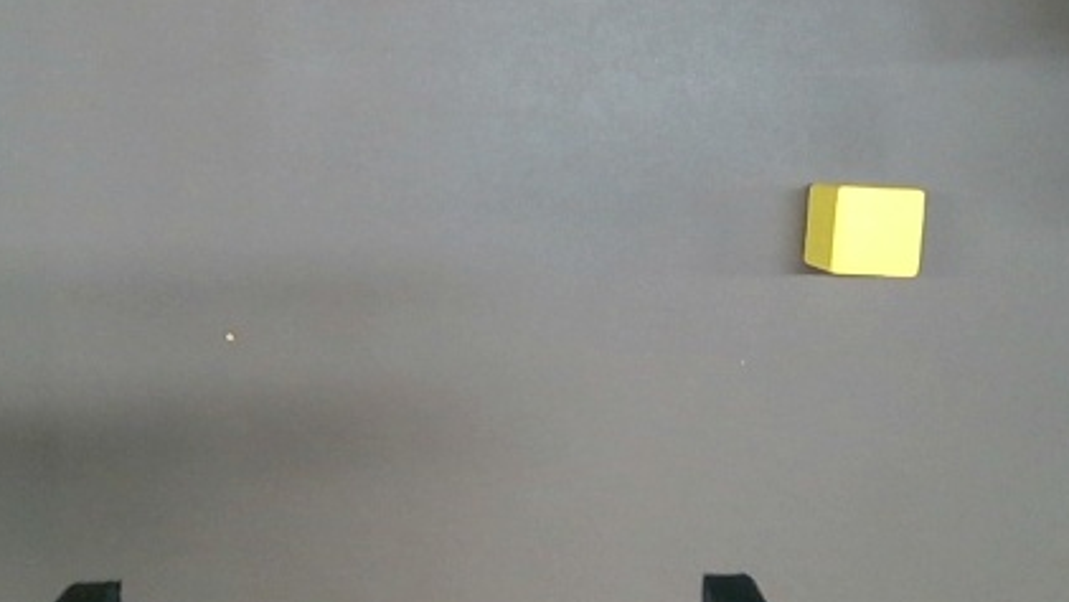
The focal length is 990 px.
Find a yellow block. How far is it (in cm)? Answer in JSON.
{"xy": [864, 232], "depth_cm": 54.8}
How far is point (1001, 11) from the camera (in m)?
0.582
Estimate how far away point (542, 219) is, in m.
0.591
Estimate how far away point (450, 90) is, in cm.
58.4
